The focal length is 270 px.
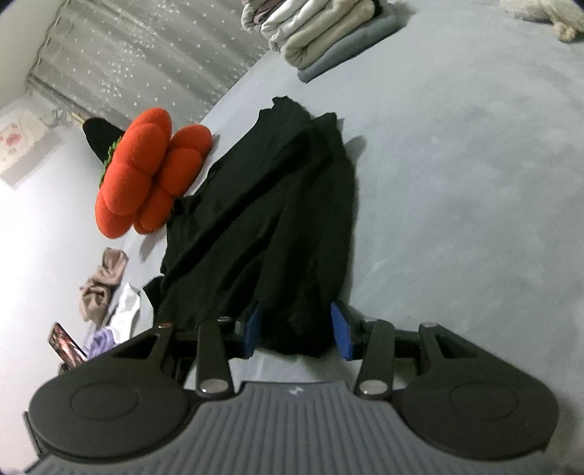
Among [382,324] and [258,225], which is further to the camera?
[258,225]

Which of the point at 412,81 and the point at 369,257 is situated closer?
the point at 369,257

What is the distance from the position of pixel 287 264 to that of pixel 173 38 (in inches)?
99.33

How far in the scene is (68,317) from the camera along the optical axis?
1.284 metres

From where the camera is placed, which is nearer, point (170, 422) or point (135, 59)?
point (170, 422)

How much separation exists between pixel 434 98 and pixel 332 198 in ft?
0.388

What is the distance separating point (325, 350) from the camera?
0.128 m

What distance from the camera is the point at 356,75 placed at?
28.5 centimetres

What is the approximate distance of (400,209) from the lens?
0.148 metres

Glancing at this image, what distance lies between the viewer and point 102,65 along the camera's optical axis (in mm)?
1632

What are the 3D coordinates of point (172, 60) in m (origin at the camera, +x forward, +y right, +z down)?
(1.803, -1.070, -1.588)

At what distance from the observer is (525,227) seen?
88 millimetres

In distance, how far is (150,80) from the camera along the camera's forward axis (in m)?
1.885

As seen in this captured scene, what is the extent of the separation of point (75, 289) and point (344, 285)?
2.051 m

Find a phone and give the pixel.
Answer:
(68,347)

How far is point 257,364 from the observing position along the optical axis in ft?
0.527

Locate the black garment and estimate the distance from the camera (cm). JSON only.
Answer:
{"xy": [270, 205], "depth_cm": 21.9}

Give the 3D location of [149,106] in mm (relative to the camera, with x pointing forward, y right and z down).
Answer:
(2063, -1379, -1289)

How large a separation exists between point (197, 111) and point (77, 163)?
1.282 m
